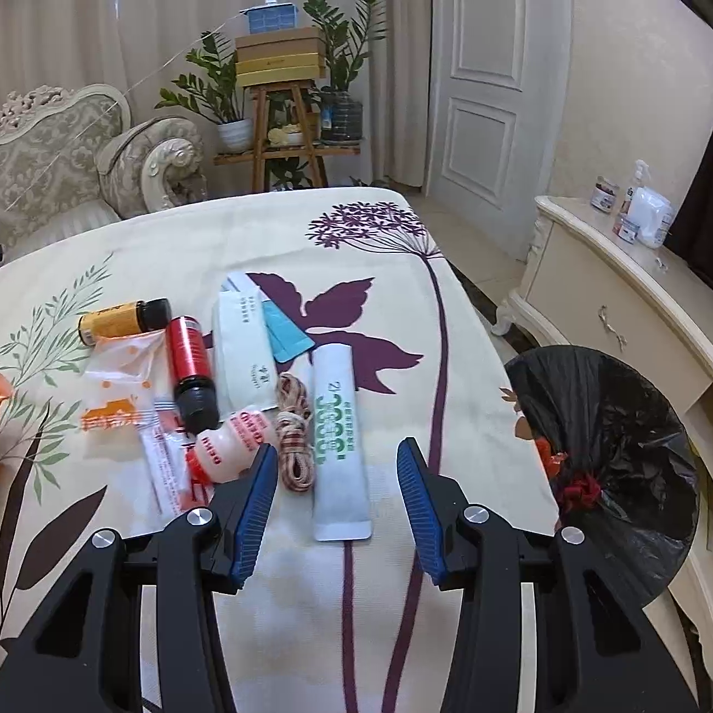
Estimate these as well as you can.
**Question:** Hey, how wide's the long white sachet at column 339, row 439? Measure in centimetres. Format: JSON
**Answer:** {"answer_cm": 2}

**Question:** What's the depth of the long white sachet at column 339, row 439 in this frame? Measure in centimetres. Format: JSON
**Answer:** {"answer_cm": 15}

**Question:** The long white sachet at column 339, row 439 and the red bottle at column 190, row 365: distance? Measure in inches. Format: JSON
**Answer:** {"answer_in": 3}

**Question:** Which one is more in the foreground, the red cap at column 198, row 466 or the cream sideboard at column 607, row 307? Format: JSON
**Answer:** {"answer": "red cap"}

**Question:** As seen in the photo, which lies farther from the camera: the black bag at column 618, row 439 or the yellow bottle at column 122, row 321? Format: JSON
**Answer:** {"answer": "black bag"}

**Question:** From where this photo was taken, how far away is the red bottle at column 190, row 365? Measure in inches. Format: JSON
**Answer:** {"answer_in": 6}

